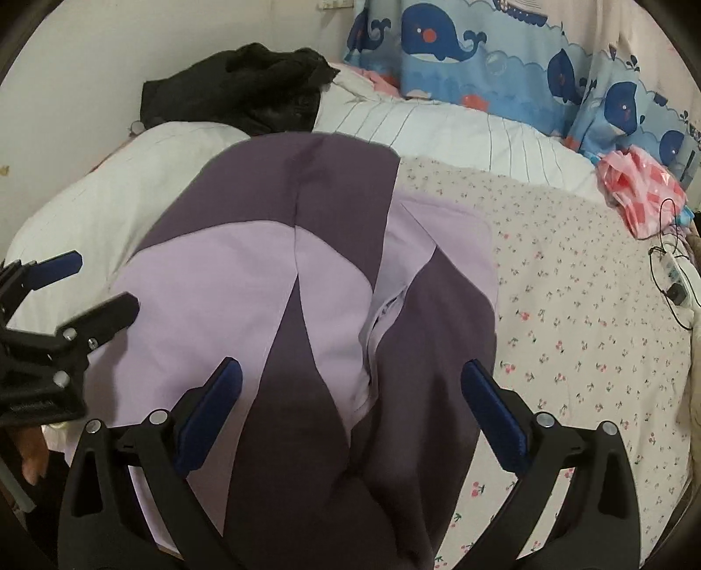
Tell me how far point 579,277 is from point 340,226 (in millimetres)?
405

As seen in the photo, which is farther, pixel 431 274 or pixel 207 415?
pixel 431 274

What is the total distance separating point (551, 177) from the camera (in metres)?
0.502

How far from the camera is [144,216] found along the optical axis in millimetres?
329

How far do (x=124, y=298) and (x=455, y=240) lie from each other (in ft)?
0.783

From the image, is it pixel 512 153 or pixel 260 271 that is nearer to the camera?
pixel 260 271

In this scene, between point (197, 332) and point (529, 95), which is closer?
point (197, 332)

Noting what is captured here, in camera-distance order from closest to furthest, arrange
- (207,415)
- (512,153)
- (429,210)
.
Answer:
1. (207,415)
2. (429,210)
3. (512,153)

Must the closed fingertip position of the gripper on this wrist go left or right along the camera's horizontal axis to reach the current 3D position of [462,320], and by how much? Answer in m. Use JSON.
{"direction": "right", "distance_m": 0.071}

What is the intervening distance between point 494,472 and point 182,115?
86.1cm

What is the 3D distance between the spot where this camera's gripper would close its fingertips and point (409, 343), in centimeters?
3.5

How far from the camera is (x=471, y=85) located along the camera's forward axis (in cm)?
66.6

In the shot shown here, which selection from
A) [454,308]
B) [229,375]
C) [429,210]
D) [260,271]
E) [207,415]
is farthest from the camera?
[429,210]

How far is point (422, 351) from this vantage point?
0.462 feet

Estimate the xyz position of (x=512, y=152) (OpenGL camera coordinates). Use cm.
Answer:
(42.1, 34.3, -54.1)

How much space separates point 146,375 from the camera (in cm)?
9.8

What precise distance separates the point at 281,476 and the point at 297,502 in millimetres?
13

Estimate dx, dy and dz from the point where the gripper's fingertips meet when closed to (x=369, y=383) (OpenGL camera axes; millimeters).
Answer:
(10, -19, -16)

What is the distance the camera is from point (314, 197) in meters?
0.156

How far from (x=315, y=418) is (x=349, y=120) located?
0.740 metres

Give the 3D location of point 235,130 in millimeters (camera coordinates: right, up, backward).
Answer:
(-284, 386, -548)

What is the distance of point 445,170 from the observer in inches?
19.87

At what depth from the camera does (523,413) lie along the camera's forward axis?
6.6cm

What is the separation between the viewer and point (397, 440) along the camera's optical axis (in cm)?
11.6

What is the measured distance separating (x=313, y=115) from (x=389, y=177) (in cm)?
58.9

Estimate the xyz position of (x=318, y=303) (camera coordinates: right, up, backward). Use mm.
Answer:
(-15, -9, -134)

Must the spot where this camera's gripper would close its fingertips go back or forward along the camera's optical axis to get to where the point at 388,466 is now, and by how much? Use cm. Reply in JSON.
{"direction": "back", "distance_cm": 2.3}
